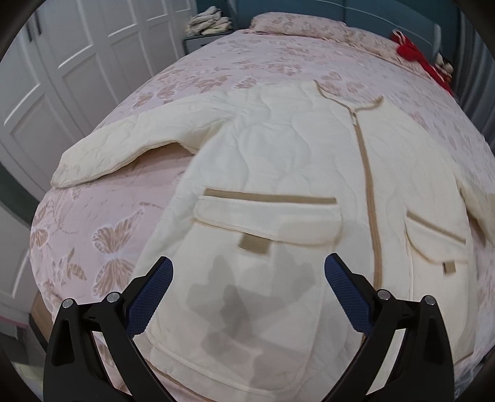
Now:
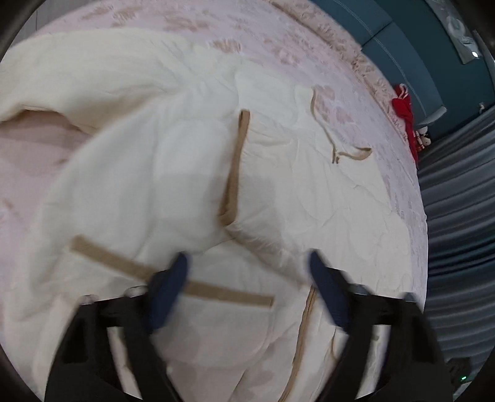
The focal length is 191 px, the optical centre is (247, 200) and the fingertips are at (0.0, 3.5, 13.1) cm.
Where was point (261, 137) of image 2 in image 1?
[293, 121]
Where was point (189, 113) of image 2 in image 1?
[246, 124]
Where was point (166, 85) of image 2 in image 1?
[226, 116]
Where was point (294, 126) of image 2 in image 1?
[312, 107]
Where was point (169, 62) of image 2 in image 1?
[219, 106]
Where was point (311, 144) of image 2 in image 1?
[329, 112]
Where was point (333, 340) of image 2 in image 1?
[406, 229]
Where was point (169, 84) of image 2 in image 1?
[227, 115]
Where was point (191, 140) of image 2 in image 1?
[253, 135]
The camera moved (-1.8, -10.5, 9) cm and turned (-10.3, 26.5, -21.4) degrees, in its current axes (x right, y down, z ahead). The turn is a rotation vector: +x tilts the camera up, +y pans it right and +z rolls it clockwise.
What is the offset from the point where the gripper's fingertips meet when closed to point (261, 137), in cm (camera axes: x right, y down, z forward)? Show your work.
Same point in image 1: (293, 121)
Lens distortion: too large to triangulate
Depth by eye: about 18.7 cm
Right of the camera: about 1.4 cm
Down from the camera: about -6.4 cm
Offset = (right, down, depth) - fingertips = (1.4, -6.4, 18.7) - (0.0, 3.5, 13.1) = (1.4, -9.9, 5.6) cm
Between the fingers? no
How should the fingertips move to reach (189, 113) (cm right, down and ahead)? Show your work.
Same point in image 1: (246, 124)
Lens distortion: significant, but it mostly cancels in the depth
Corrected for the turn = (246, 124) rotated by (10.3, -26.5, 21.4) degrees = (190, 60)
Shift in y = 60 - 113 = -53 px
Pixels from centre = 60 - 200 = -140 px
Depth = (focal length * move down - pixels from centre * move ahead) / shift = (191 * (-10.5) - (-140) * 9) / (-53) = (-2005.5 - (-1260)) / (-53) = -745.5 / (-53) = 14.1 cm
Right of the camera: about -4.8 cm
Down from the camera: about -7.2 cm
Offset = (right, down, depth) - fingertips = (-4.8, -7.2, 14.1) - (0.0, 3.5, 13.1) = (-4.8, -10.7, 1.0) cm
Between the fingers? no
